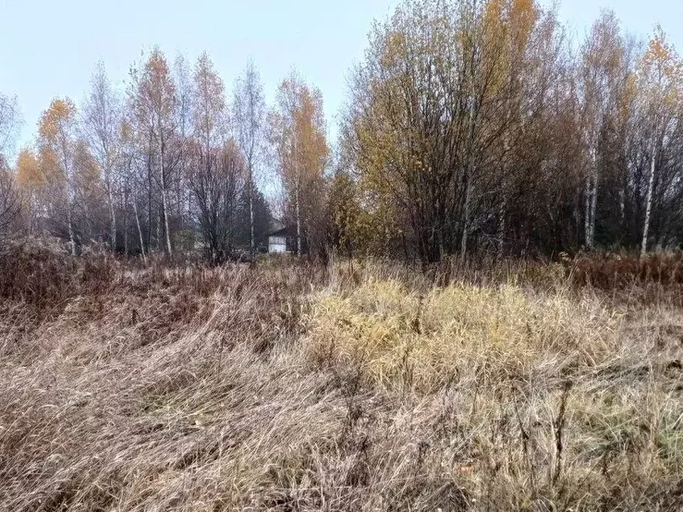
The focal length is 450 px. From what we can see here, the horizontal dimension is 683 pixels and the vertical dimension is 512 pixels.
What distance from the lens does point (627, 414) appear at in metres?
3.10

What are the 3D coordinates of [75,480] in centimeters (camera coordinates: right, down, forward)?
(-141, 119, 228)

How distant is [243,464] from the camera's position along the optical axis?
96.0 inches

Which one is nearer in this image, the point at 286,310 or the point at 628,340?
the point at 628,340

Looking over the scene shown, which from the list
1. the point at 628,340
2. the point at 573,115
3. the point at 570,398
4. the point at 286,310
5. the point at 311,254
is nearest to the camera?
the point at 570,398

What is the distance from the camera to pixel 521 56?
10.9 meters

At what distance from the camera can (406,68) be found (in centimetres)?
898

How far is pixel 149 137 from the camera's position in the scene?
2002 centimetres

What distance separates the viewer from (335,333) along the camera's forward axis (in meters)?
4.35

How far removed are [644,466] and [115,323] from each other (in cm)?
457

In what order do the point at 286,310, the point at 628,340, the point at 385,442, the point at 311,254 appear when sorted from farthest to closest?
the point at 311,254, the point at 286,310, the point at 628,340, the point at 385,442

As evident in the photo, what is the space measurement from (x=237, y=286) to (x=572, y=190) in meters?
14.4

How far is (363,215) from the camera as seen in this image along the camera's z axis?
13161 mm

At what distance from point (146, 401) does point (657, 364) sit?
4.21 m

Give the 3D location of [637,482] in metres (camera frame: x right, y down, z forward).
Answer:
(1.60, 1.23, 2.36)

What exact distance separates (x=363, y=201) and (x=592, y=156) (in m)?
9.55

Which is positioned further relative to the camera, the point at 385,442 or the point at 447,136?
the point at 447,136

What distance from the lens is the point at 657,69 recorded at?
1707 cm

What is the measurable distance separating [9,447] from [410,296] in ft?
14.3

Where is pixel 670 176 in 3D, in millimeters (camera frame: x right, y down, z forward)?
(12104, -2849, 17030)

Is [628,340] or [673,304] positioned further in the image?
[673,304]

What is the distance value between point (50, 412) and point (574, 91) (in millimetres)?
19843

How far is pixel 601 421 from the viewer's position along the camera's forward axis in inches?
120
